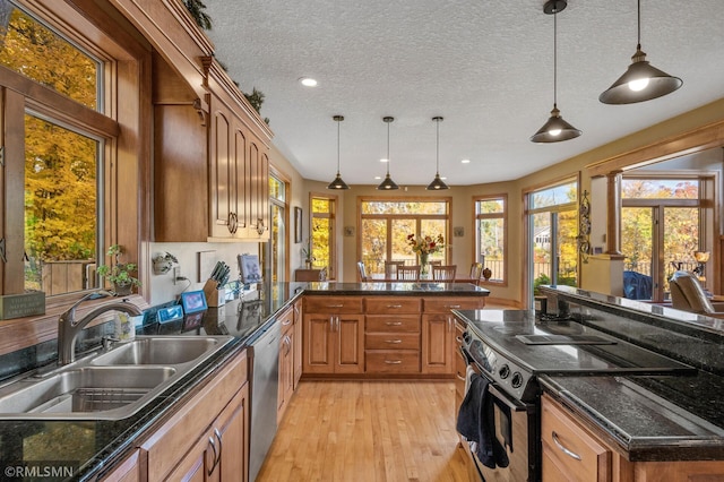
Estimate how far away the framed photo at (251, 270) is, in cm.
344.7
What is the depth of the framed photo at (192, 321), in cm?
227.8
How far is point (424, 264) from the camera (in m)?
5.340
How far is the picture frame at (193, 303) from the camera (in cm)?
253.3
